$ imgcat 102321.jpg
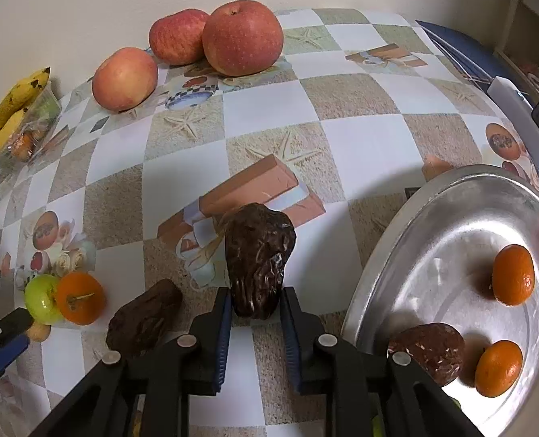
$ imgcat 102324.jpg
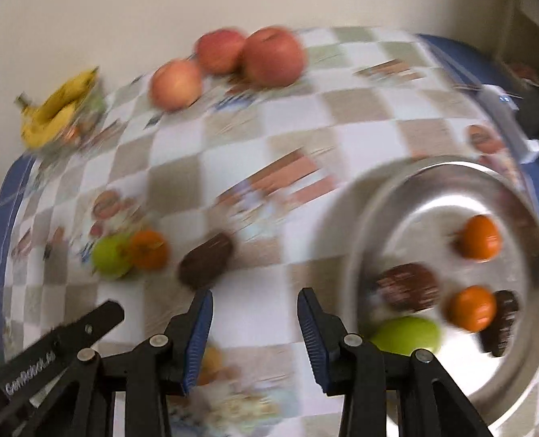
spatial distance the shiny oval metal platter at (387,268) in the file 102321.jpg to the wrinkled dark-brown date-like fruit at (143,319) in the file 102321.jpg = 4.7in
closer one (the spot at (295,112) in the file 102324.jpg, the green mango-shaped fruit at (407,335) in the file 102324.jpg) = the green mango-shaped fruit at (407,335) in the file 102324.jpg
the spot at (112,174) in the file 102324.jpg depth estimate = 10.2in
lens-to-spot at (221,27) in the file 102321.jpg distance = 6.2in
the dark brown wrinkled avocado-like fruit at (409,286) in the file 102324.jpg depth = 5.6in
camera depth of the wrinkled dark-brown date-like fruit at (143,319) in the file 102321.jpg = 4.2in
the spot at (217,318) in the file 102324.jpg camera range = 7.0in
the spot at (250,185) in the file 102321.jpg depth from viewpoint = 5.9in
